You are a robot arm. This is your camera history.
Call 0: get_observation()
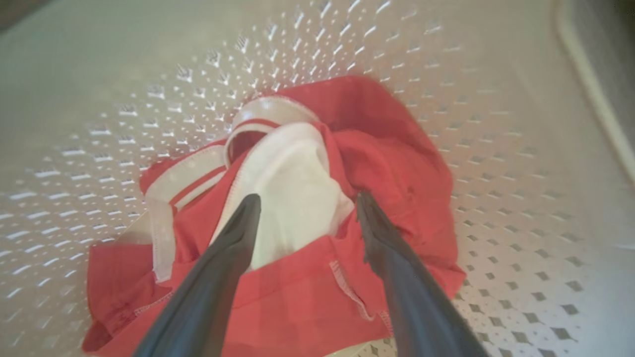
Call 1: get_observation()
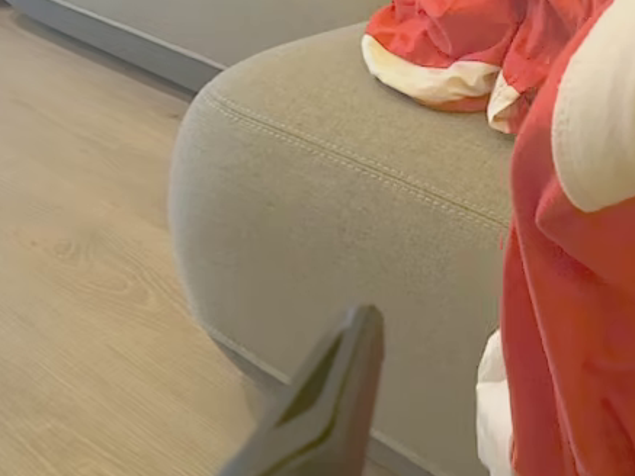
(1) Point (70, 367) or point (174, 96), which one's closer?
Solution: point (70, 367)
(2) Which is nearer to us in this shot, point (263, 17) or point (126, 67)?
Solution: point (263, 17)
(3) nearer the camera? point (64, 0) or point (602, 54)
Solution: point (602, 54)
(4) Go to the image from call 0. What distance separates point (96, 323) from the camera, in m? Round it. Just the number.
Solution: 0.16
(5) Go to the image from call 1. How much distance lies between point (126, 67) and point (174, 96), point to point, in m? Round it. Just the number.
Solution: 0.17
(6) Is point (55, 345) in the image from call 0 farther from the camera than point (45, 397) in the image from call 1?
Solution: Nope
